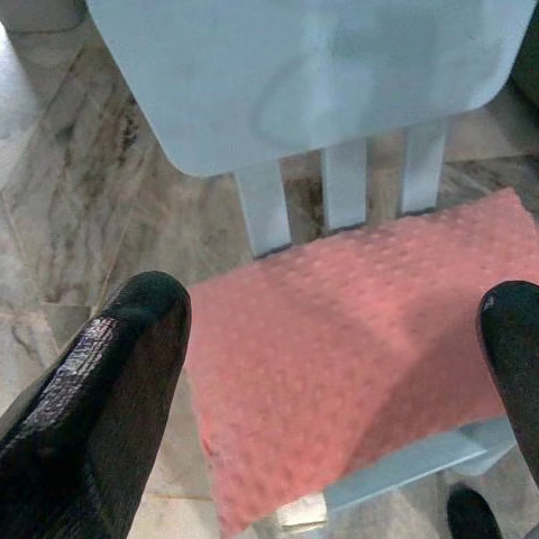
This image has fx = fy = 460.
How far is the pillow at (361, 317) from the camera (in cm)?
45.0
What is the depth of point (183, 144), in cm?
38.0
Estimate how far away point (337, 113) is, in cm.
40.4
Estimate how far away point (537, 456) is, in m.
0.080
